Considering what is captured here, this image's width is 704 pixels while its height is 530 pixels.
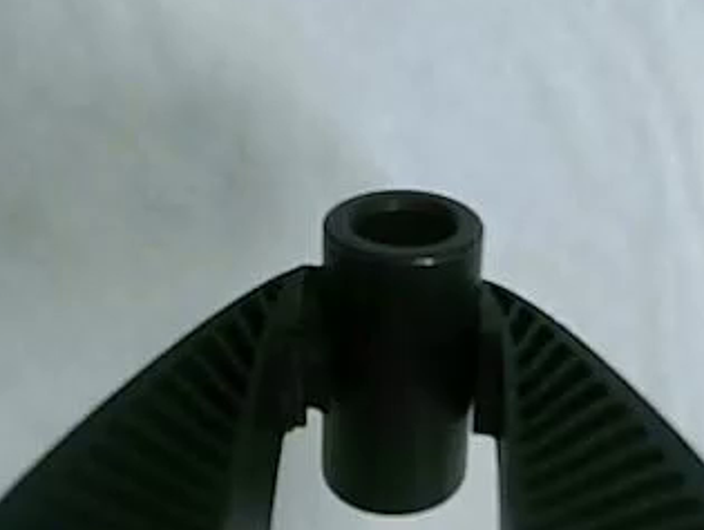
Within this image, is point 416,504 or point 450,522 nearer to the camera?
point 416,504

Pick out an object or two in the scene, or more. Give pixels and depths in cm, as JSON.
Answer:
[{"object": "held sleeve", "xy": [401, 390], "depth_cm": 12.9}]

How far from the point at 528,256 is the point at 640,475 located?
0.250 feet

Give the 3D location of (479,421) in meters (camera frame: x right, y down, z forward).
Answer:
(0.017, 0.020, 0.133)

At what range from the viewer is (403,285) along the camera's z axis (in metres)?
0.123

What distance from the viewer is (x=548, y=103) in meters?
0.166

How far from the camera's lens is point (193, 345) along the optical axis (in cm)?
12.0

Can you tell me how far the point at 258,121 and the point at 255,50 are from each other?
0.012 m

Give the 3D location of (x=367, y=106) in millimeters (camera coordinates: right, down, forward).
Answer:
(3, -27, 169)

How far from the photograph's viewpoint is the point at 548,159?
168 mm

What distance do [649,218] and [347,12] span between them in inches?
2.44

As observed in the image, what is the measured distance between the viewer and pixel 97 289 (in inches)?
6.94

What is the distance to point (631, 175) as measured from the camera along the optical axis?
0.549ft

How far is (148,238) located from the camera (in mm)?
174

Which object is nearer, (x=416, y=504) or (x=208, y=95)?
(x=416, y=504)

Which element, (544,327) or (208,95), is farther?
(208,95)

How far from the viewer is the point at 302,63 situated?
16.8 centimetres

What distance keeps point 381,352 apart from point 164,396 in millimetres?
29
